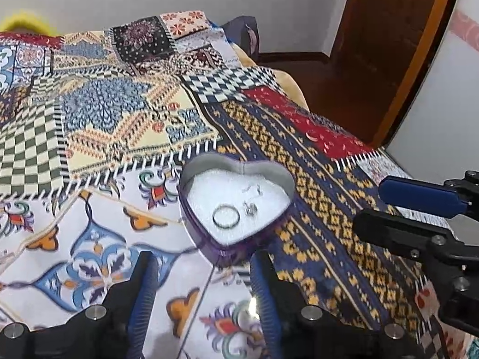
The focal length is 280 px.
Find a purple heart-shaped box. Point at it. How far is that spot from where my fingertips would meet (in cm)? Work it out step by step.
Where the fingertips would meet: pixel (204, 261), depth ≈ 13.1 cm
Purple heart-shaped box: pixel (223, 256), depth ≈ 20.4 cm
Ahead = object depth − fingertip depth = 20.4 − 13.1 = 7.3 cm
Right of the fingertips ≈ 1.3 cm
Down from the fingertips ≈ 1.5 cm
Total distance = √(ahead² + right² + down²) = √(7.3² + 1.3² + 1.5²) = 7.6 cm
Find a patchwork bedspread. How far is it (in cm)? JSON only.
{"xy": [59, 145], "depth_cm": 28.5}
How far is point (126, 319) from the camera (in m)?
0.076
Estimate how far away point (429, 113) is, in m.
0.857
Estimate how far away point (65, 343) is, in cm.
6.3
